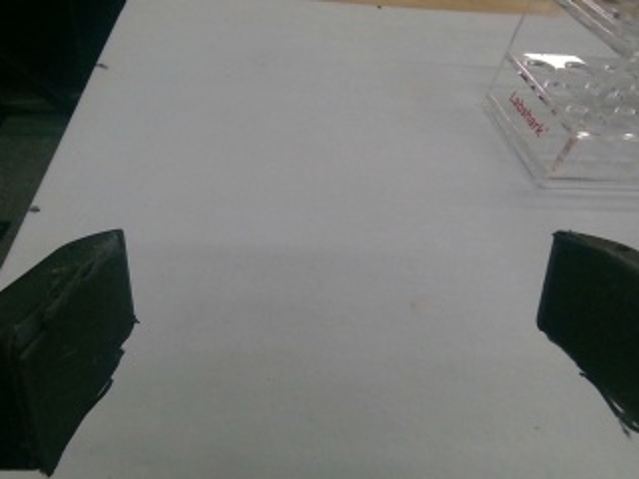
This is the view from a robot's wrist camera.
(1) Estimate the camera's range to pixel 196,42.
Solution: Approximately 29.1cm.
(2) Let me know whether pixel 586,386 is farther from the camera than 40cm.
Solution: No.
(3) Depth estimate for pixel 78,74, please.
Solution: Approximately 115.9cm.
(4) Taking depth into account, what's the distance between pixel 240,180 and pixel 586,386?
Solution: Approximately 15.9cm.
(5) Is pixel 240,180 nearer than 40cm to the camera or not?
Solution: Yes.
